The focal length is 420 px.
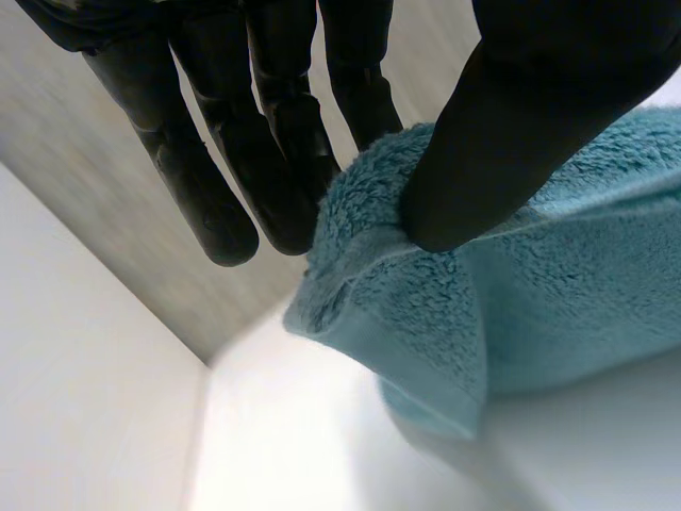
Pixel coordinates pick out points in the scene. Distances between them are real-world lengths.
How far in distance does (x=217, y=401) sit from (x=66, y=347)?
223 mm

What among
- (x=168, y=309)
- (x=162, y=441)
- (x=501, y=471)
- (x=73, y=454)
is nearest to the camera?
(x=501, y=471)

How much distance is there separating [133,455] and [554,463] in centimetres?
42.0

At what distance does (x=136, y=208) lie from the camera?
67.1 centimetres

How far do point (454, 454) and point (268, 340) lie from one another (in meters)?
0.427

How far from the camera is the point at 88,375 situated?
475mm

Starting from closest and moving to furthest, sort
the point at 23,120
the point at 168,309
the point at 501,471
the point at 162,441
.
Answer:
1. the point at 501,471
2. the point at 162,441
3. the point at 23,120
4. the point at 168,309

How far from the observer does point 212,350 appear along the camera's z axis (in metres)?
0.761

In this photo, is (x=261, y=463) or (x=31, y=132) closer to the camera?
(x=261, y=463)

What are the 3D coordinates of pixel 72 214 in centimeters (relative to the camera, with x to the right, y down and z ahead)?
(-42.4, -7.0, 65.5)

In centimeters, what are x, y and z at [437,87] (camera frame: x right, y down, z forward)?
(16.6, -29.5, 71.7)

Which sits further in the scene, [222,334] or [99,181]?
[222,334]

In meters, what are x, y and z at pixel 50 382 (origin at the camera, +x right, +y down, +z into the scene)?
(-0.297, 0.126, 0.423)

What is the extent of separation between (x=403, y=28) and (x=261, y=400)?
0.614 metres

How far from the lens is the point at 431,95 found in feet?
2.356

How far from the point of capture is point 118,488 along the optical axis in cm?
40.8

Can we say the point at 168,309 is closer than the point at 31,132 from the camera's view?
No

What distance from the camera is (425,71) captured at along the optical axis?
70.5 centimetres

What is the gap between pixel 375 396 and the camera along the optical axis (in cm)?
41.5

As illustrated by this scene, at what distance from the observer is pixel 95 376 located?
0.482 metres

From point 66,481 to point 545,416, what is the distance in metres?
0.402

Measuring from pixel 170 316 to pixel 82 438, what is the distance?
331mm

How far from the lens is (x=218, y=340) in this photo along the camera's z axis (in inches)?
29.93
